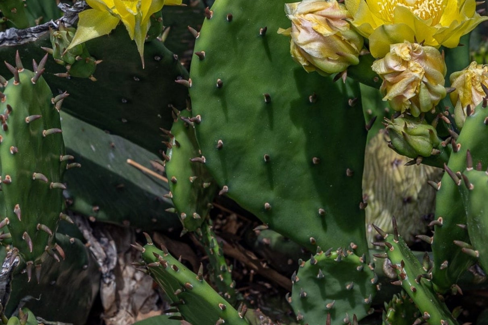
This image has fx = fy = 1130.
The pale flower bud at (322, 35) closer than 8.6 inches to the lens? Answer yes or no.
no

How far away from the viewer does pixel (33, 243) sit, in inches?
22.0

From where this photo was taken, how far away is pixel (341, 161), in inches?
23.9

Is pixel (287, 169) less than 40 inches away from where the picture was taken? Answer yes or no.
yes

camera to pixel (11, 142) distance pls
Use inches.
21.0

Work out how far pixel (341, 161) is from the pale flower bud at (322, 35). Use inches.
3.8

